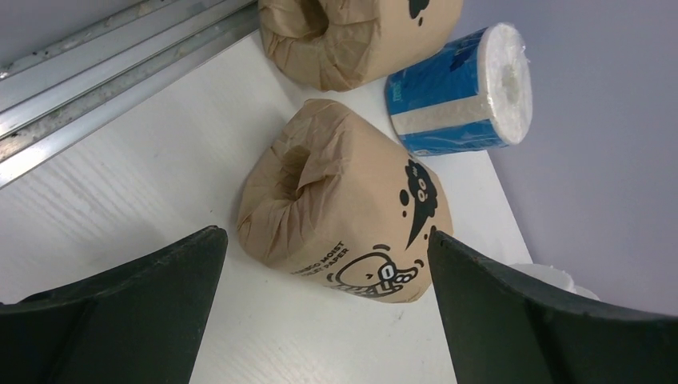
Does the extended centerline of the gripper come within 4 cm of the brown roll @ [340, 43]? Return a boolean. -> true
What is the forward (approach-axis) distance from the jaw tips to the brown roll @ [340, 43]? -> 13.2 cm more.
